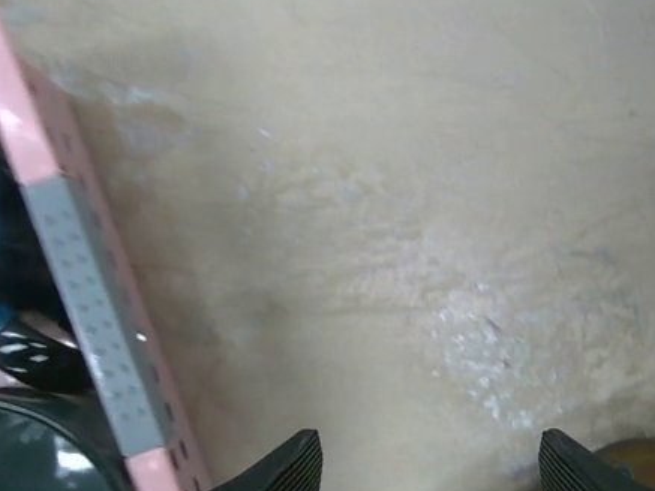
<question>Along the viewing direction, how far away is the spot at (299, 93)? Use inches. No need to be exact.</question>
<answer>11 in</answer>
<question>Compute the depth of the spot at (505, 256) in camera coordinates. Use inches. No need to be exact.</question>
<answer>10 in</answer>
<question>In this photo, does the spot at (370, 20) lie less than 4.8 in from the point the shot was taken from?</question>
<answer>no</answer>
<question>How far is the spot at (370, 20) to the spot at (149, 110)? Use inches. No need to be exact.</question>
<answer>4 in</answer>
